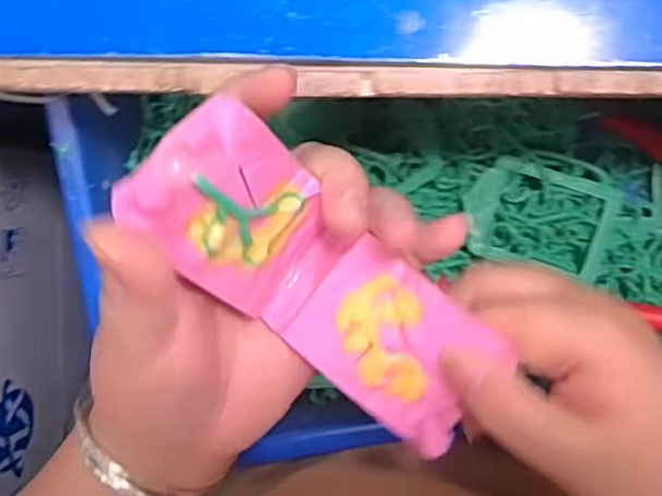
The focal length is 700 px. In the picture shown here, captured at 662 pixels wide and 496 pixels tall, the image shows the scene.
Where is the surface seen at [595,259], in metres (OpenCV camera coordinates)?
(0.126, 0.005, 0.333)

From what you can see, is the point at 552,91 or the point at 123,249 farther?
the point at 552,91

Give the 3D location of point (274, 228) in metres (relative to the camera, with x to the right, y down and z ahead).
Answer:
(-0.017, -0.006, 0.210)

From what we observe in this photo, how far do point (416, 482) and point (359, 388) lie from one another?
0.413 ft

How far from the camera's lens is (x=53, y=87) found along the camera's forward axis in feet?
0.819

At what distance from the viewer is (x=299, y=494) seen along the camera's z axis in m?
0.331

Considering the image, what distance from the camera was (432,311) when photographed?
223 millimetres

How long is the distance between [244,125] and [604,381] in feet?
0.436

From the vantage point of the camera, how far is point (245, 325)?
23.9 cm

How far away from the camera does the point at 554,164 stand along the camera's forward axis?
13.29 inches

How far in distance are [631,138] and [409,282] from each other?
0.578ft

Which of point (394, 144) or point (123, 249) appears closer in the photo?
point (123, 249)

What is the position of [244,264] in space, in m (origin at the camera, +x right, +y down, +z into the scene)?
(-0.026, 0.005, 0.210)

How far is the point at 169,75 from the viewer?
0.244 metres

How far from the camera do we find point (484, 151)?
0.341 meters

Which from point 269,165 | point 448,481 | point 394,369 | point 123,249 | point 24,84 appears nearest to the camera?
point 123,249

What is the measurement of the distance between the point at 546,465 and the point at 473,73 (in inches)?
4.98

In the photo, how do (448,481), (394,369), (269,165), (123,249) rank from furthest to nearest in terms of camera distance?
(448,481)
(394,369)
(269,165)
(123,249)

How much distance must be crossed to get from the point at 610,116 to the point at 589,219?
1.97 inches

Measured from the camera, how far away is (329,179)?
211 millimetres

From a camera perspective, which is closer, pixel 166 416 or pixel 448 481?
pixel 166 416

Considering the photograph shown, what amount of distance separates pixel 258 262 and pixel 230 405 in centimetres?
5.6

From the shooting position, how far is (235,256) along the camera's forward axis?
206 millimetres
